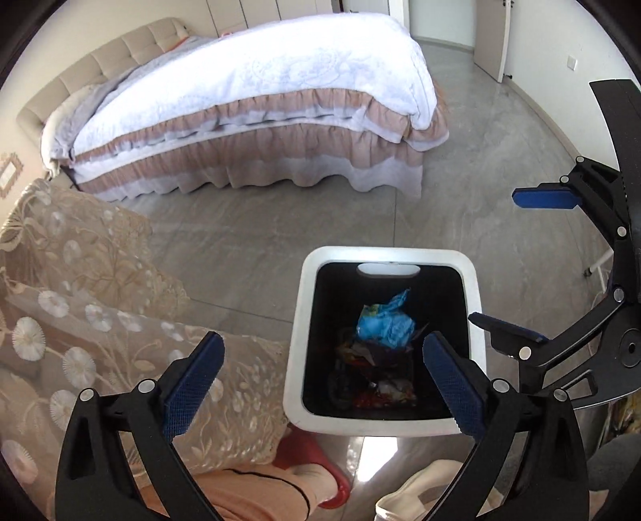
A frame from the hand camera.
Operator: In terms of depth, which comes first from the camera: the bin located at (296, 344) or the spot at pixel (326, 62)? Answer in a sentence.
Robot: The bin located at (296, 344) and the spot at pixel (326, 62) differ in depth, and the closer of them is the bin located at (296, 344).
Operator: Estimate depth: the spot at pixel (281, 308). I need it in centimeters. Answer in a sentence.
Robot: Looking through the camera, the spot at pixel (281, 308) is about 57.0 centimeters away.
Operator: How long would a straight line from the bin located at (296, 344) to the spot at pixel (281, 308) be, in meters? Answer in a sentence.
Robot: In the real scene, the bin located at (296, 344) and the spot at pixel (281, 308) are separated by 0.341 meters, point to point.
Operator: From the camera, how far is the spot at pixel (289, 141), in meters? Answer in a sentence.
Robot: The distance between the lens and the spot at pixel (289, 141) is 0.577 meters.
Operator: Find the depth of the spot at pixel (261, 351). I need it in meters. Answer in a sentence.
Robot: The camera sees the spot at pixel (261, 351) at a depth of 0.345 meters.
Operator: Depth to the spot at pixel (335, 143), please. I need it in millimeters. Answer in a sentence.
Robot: The spot at pixel (335, 143) lies at roughly 562 millimeters from the camera.
